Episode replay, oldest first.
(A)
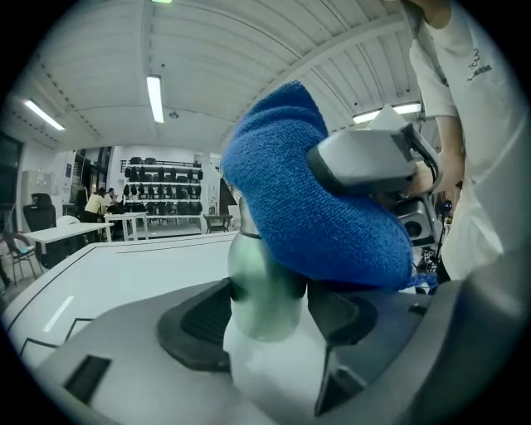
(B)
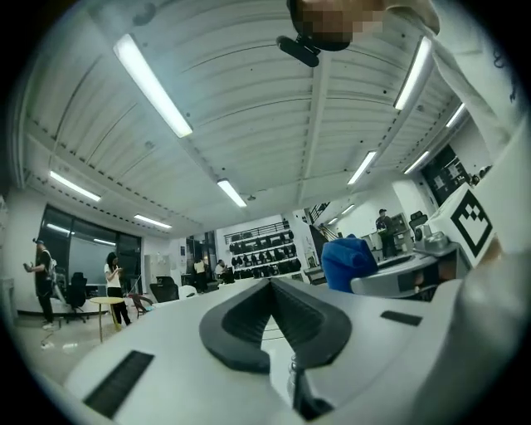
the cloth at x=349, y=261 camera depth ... 0.4 ft
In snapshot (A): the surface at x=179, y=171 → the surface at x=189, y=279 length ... 11.3 ft
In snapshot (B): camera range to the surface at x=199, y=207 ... 10.7 ft
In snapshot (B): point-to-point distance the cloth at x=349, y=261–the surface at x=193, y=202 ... 11.7 ft
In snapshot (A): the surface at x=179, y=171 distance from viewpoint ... 8.7 ft
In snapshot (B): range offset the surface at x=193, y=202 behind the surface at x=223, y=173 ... 2.2 ft
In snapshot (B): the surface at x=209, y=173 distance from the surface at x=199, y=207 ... 5.1 ft
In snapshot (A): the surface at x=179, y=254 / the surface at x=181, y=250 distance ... 0.1 ft
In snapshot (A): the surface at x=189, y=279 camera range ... 0.6 ft
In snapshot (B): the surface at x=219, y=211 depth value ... 12.3 ft
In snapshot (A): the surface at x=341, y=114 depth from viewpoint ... 6.3 ft
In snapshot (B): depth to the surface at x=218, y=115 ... 4.3 ft
